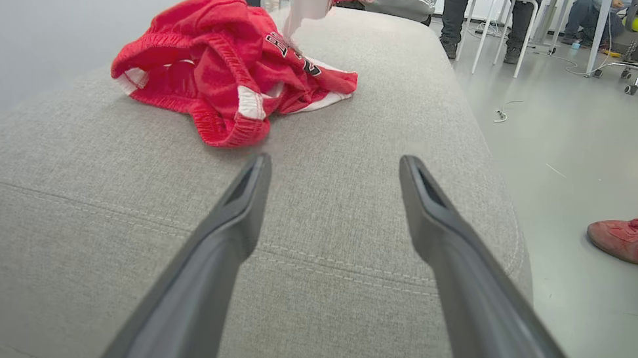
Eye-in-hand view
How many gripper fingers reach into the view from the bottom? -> Two
For this image, determine the depth of the seat at [331, 197]. A rough figure will do. -> 24 cm
What's the range from the camera to the surface at [429, 226]? A rough figure will do. -> 8 cm
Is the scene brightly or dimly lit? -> The scene is brightly lit.
How much distance separates the camera from the surface at [186, 199]? A rough figure will do. -> 23 cm
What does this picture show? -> A gripper's two dark fingers point over a grey fabric-covered surface with a crumpled red and white garment on it, with people's legs and a pale floor in the background.
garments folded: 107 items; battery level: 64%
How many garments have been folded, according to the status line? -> 107 items
